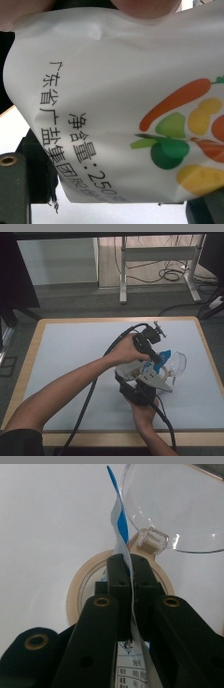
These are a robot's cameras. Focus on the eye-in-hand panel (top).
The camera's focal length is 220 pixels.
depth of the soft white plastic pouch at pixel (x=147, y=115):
6.5 centimeters
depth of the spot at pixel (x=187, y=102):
6.4 centimeters
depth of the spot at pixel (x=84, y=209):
21.6 centimeters
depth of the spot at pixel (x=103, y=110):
6.4 centimeters
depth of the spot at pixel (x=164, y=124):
6.6 centimeters
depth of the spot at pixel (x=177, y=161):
6.4 centimeters
